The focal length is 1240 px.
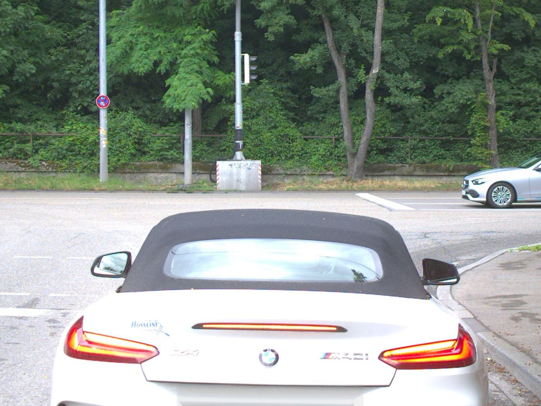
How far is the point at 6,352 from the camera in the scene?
9.95 metres

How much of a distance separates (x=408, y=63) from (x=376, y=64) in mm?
3040

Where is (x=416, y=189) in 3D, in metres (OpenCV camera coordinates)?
(4.64, -0.44, 39.24)

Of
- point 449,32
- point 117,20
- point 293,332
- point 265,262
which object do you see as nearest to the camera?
point 293,332

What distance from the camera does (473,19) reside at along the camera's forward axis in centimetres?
3888

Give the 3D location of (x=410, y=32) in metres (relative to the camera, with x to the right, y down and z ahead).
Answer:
(4.76, -5.75, 41.95)

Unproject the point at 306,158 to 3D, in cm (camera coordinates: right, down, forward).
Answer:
(120, -146, 4110)

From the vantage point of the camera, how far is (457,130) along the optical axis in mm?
40945

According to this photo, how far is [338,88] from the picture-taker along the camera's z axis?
40662 mm

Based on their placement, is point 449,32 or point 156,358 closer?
point 156,358

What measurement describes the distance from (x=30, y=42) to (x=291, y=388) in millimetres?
39575

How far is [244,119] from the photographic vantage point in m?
41.2

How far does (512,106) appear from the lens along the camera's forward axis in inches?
1618

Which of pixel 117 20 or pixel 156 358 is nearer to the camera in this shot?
pixel 156 358

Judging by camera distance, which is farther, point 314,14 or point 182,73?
point 314,14

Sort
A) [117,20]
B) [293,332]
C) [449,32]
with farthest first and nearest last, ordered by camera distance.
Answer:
[117,20], [449,32], [293,332]

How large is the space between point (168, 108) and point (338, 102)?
5871 millimetres

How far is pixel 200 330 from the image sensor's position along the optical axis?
4686 mm

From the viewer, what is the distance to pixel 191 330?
4.68 meters

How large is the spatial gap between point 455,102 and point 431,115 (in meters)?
1.10

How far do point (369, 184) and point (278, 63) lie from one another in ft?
22.0

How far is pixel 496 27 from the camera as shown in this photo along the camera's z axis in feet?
130

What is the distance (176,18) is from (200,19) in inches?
31.3
